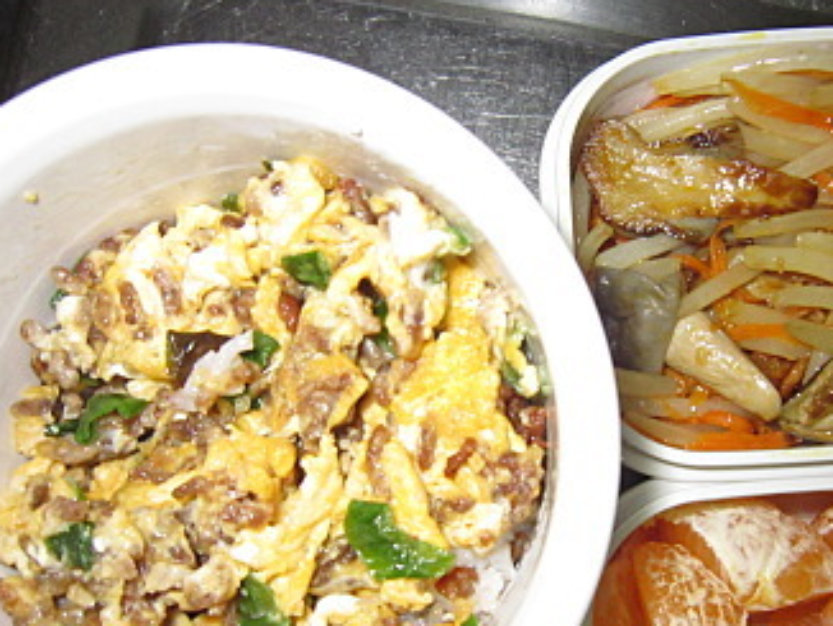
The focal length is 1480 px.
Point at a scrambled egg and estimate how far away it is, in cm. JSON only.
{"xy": [261, 456], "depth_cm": 24.0}
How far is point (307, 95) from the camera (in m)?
0.234
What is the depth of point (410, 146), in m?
0.235
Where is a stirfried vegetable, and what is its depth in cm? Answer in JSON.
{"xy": [808, 249], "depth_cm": 32.6}
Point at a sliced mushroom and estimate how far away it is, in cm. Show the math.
Position in the image: (680, 185)
Opposite edges: (581, 167), (813, 203)
Size in the image = √((813 − 581)² + (203 − 167)²) = 235 px
Actual size ≈ 5.2 cm
Depth = focal length × actual size ÷ size in the image = 1480 × 5.2 ÷ 235 = 32.7 cm
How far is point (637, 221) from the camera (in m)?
0.329
